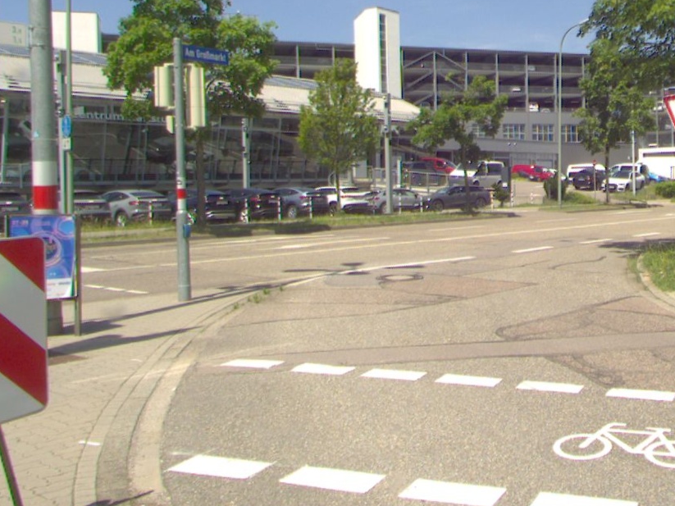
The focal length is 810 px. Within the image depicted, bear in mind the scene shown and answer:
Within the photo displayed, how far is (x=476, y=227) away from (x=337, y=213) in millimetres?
9260

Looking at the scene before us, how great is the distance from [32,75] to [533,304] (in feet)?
141

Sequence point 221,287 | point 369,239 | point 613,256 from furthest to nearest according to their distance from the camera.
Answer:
point 369,239, point 613,256, point 221,287

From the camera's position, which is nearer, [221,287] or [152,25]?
[221,287]

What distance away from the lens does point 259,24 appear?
2536cm

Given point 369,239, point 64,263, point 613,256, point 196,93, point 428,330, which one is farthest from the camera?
point 369,239

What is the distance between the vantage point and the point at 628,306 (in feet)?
33.2

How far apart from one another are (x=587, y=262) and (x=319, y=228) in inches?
560

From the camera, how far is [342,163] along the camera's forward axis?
118ft

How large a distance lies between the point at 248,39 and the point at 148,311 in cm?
1590

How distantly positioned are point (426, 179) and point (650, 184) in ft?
63.5

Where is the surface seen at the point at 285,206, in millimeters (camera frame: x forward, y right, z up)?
(37362, -2209, 2036)

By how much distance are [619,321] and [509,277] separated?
14.4 ft

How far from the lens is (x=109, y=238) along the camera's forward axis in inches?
968

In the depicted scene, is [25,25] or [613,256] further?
[613,256]

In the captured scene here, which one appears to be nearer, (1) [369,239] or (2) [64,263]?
(2) [64,263]

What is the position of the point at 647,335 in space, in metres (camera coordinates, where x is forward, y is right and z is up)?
(8.02, 3.20, -0.85)

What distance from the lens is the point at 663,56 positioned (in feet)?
51.3

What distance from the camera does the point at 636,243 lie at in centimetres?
2001

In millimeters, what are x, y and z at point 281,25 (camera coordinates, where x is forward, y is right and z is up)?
(25949, -1702, 6879)

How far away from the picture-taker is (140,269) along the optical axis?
55.2 feet

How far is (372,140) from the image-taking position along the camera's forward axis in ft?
117

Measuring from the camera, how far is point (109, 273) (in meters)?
16.3
